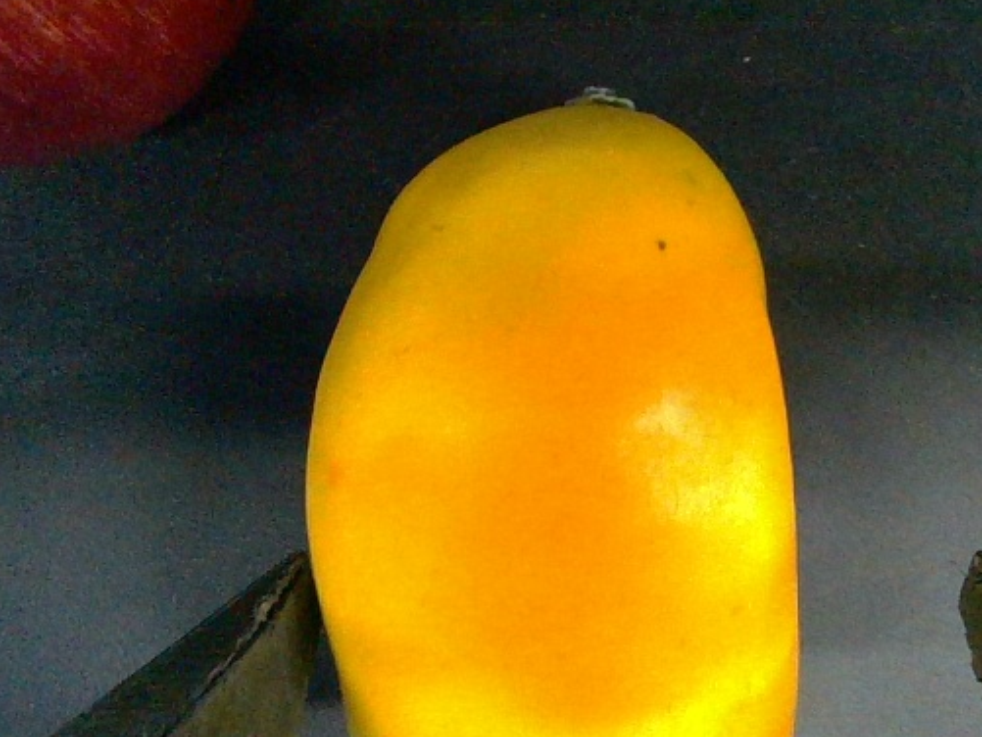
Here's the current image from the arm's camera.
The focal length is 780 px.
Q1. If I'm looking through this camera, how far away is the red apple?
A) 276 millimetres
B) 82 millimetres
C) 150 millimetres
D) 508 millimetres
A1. B) 82 millimetres

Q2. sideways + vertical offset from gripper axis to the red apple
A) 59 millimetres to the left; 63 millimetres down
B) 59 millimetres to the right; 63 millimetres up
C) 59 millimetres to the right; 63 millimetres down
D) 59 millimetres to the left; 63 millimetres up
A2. D) 59 millimetres to the left; 63 millimetres up

